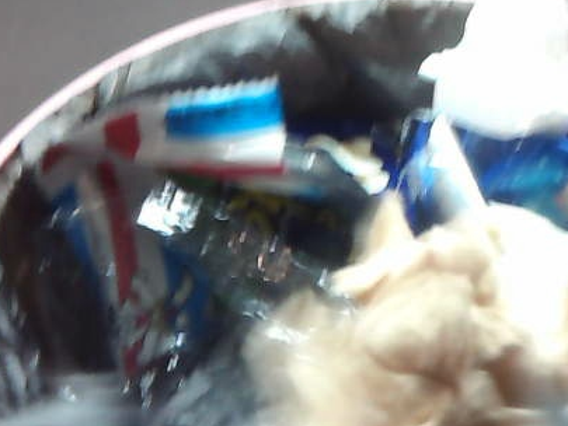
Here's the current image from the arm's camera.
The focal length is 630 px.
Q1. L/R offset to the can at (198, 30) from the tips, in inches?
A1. left: 2.3 inches

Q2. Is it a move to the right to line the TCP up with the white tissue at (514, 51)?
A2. yes

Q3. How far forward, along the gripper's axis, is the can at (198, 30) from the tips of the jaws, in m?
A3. approximately 0.156 metres

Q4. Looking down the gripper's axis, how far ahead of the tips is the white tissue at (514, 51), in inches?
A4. approximately 6.2 inches

